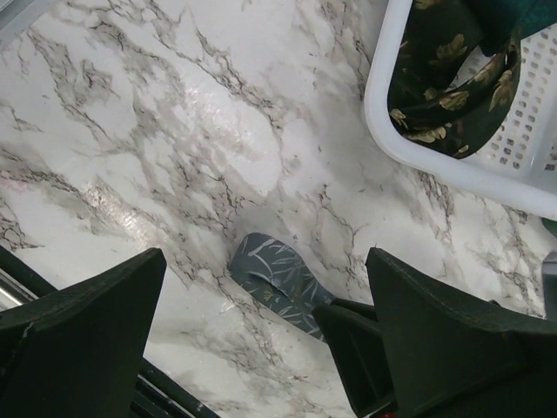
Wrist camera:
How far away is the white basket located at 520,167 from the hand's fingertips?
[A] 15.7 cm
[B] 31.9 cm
B
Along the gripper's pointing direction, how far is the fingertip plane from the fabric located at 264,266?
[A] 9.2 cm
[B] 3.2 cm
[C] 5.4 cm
C
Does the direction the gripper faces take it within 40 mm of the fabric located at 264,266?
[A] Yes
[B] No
B
